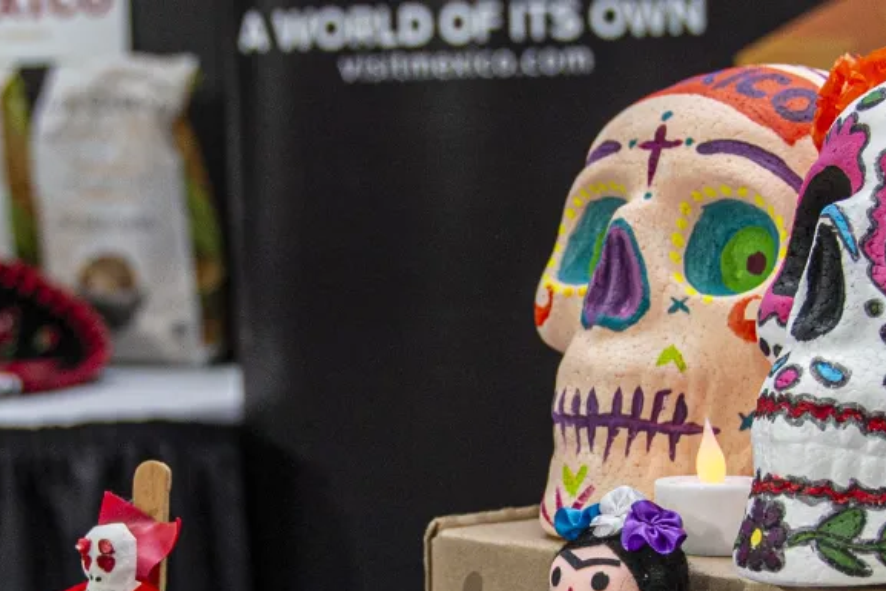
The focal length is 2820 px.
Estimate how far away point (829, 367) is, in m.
0.909
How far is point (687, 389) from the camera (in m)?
1.040
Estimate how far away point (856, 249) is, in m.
0.910
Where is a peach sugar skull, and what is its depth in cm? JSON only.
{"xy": [670, 280], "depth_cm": 105.9}
